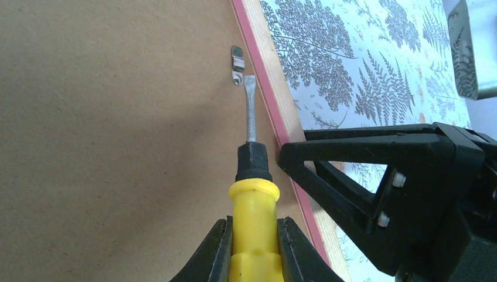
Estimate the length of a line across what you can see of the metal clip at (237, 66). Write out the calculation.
True span ~ 2.4 cm
Endpoints: (237, 46), (238, 85)
Span in the image = sqrt((238 - 237)**2 + (85 - 46)**2) = 39 px
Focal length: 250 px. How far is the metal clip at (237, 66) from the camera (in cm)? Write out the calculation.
Distance from the camera = focal length * true span / span in the image = 250 * 2.4 / 39 = 15.4 cm
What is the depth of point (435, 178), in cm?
10.0
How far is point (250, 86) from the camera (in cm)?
13.6
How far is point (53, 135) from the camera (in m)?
0.09
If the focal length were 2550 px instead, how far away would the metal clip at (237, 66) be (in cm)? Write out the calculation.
Distance from the camera = focal length * true span / span in the image = 2550 * 2.4 / 39 = 156.9 cm
